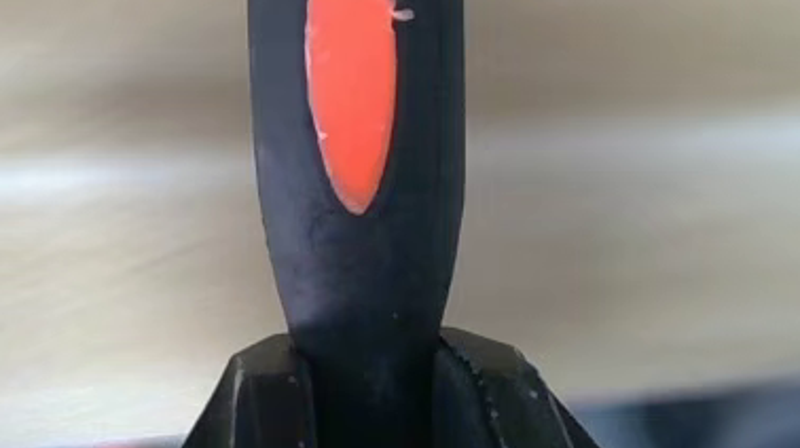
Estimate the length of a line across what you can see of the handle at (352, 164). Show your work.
Physical span: about 2.1 cm
Edge pixels: (257, 164), (462, 164)
Span in the image = 462 - 257 = 205 px
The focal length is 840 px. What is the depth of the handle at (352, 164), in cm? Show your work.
Depth = focal length * physical span / span in the image = 840 * 2.1 / 205 = 8.6 cm
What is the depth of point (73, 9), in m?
0.15
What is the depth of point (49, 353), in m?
0.15
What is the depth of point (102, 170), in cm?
15.2
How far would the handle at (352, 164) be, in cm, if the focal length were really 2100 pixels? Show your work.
Depth = focal length * physical span / span in the image = 2100 * 2.1 / 205 = 21.5 cm
